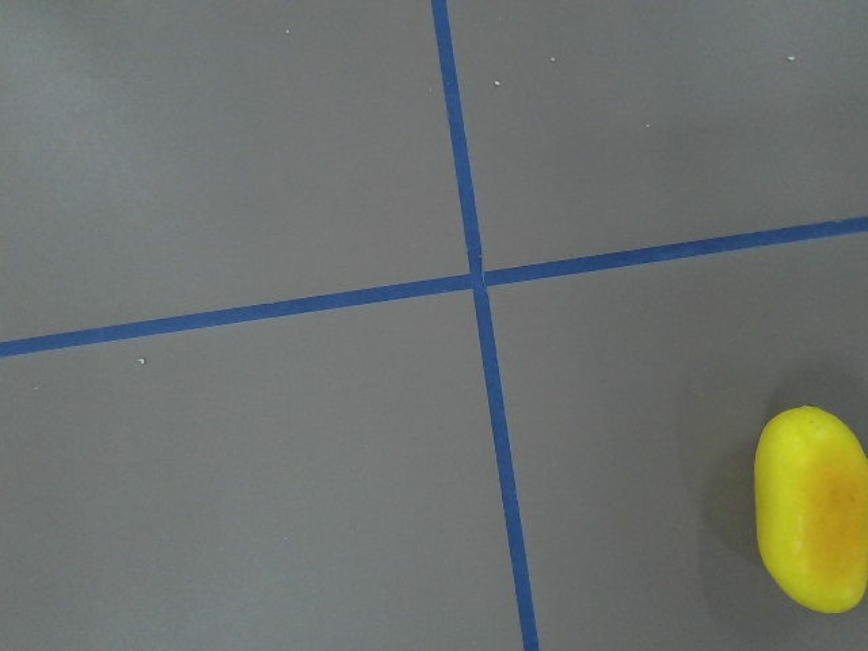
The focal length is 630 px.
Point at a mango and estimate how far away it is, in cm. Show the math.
Position in the image: (811, 510)
Edges: (811, 406), (811, 609)
Apparent size = 609 - 406 = 203 px
Physical size ~ 11.9 cm
Depth = focal length * physical size / apparent size = 630 * 11.9 / 203 = 36.9 cm
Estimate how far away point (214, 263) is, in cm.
43.3
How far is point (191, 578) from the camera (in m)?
0.430
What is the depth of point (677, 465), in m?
0.414
